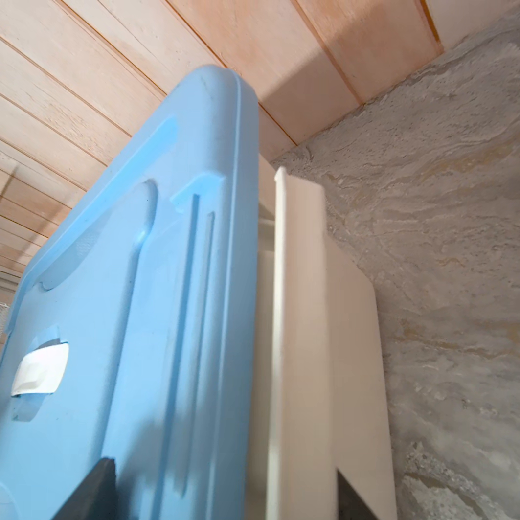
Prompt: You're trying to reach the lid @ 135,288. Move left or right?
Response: Left.

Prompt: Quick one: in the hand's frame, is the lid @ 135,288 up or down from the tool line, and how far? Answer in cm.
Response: Up 2.7 cm.

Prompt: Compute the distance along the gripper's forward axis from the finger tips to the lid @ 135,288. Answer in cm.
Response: Approx. 5.9 cm.

